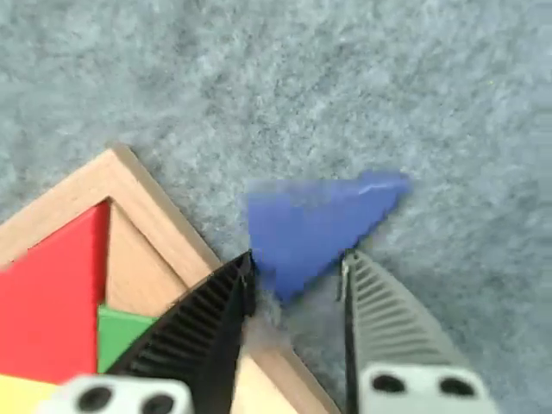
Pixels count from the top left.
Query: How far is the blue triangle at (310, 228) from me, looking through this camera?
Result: 11.4 centimeters from the camera.
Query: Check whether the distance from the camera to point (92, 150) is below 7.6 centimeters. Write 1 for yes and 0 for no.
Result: 0
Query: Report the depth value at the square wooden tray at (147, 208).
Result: Estimated at 11.0 centimeters.
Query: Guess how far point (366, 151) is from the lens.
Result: Maybe 10.8 centimeters.
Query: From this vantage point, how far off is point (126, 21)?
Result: Point (126, 21) sits about 9.9 centimeters away.
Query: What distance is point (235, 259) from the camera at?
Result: Maybe 11.8 centimeters.
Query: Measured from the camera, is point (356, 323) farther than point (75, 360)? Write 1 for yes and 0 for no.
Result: 0
